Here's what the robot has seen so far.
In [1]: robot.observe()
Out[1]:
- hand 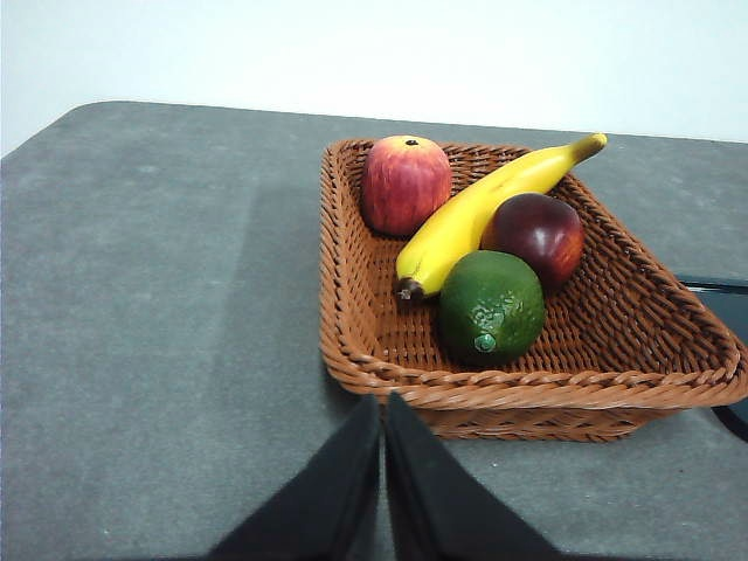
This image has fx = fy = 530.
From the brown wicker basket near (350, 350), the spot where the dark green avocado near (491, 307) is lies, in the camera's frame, 68mm to the right, 15mm up and 51mm forward.
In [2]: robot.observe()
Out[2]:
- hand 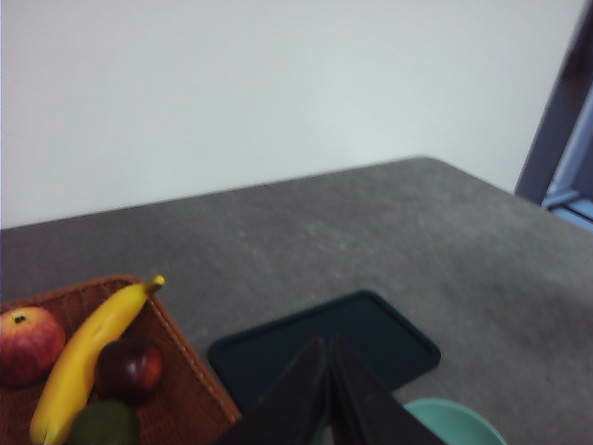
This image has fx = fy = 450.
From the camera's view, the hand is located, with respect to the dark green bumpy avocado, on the right.
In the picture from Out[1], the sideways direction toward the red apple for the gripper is right.
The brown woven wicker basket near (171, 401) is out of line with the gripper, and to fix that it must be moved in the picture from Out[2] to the right.
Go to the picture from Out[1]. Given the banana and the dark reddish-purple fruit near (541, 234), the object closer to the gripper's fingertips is the dark reddish-purple fruit.
